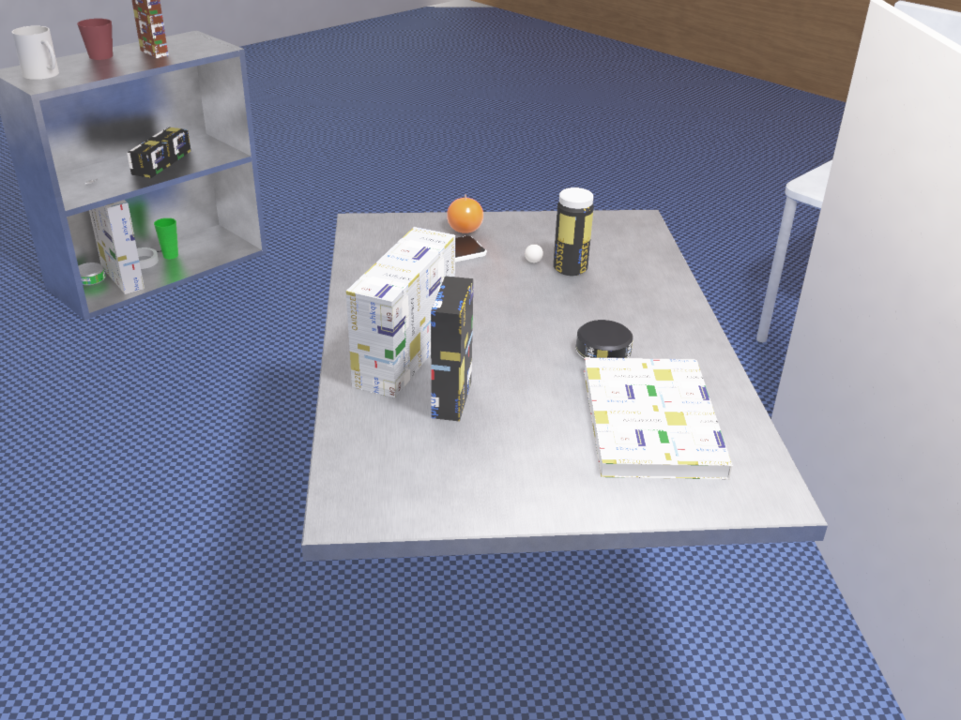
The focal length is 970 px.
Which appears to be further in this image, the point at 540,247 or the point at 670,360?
the point at 540,247

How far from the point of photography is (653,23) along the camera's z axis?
4987 millimetres

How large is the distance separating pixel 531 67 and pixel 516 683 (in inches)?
143.94

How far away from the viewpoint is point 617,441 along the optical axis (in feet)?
4.147

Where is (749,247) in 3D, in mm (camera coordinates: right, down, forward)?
(883, -371, 3171)

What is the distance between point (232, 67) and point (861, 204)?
179.5 centimetres

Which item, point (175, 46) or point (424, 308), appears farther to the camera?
point (175, 46)

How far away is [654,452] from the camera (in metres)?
1.246

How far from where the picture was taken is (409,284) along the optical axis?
132.7 centimetres

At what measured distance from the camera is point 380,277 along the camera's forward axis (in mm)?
1335

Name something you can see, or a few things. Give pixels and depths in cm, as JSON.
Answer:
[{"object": "can", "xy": [603, 340], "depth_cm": 144.6}, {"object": "ball", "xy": [533, 253], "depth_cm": 170.2}]

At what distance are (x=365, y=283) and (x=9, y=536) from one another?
3.786 ft

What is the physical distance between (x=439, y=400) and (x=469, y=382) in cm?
8.7

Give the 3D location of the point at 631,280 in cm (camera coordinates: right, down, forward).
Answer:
(26.1, -13.8, 167.6)

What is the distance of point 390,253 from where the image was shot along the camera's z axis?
139.6 centimetres

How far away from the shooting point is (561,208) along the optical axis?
162.4 centimetres

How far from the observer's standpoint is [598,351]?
1436 mm

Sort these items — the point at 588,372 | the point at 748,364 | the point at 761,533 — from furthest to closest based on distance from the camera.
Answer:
the point at 748,364
the point at 588,372
the point at 761,533
